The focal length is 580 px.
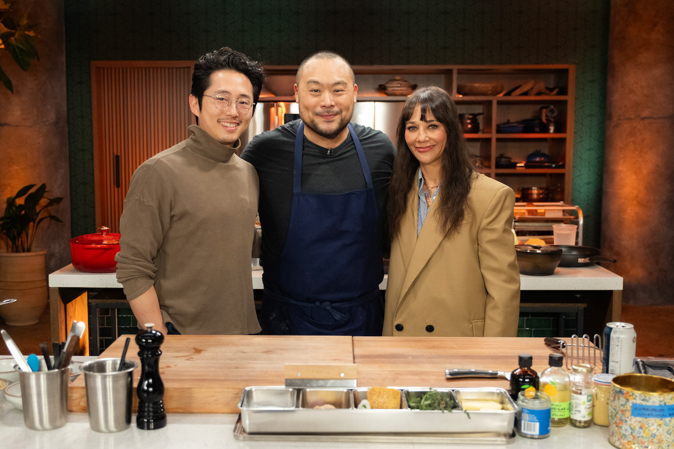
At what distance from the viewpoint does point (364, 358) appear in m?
1.69

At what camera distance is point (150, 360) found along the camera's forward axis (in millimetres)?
1314

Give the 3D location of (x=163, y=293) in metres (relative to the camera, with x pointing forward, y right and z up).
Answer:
(2.04, -0.61, -0.24)

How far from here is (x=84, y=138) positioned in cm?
680

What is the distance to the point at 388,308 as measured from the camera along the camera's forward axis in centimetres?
230

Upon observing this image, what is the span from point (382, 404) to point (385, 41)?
5.93 meters

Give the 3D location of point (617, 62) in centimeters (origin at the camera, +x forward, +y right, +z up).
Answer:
(622, 301, 174)

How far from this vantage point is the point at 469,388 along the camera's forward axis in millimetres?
1372

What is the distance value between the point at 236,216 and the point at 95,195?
5.30 metres

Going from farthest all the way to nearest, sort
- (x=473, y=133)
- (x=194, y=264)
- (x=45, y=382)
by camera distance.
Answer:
(x=473, y=133) → (x=194, y=264) → (x=45, y=382)

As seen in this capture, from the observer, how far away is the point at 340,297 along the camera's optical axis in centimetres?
233

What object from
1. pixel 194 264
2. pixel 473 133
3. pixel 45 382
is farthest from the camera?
pixel 473 133

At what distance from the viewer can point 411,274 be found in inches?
86.7

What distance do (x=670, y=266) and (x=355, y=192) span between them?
5.28 meters

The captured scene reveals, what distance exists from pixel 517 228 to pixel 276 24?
3.53 meters

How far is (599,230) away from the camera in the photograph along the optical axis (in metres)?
6.84

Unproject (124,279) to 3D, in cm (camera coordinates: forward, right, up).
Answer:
(195, -71, -18)

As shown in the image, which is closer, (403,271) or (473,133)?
(403,271)

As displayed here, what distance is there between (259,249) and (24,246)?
4.13 m

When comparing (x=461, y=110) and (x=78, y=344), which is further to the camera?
(x=461, y=110)

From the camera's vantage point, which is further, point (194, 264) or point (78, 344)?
point (194, 264)

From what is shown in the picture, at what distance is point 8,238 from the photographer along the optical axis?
18.4 feet

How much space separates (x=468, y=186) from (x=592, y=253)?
1.54 metres
